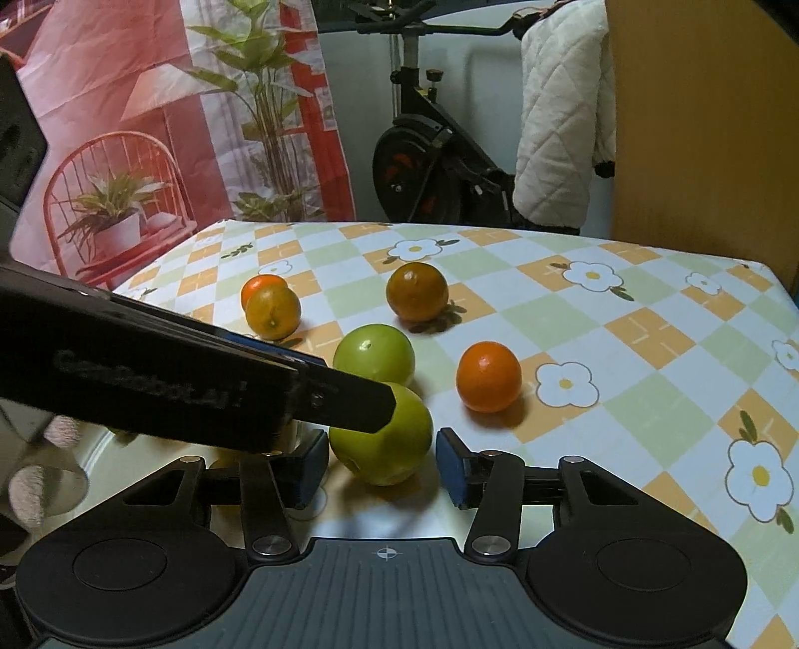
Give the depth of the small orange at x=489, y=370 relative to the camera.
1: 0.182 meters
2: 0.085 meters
1
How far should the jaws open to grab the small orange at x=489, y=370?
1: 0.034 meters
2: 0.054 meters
1
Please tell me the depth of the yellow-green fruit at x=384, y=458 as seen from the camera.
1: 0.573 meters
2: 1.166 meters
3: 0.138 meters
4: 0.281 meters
3
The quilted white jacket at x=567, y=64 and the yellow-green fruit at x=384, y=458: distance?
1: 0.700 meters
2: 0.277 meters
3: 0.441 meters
1
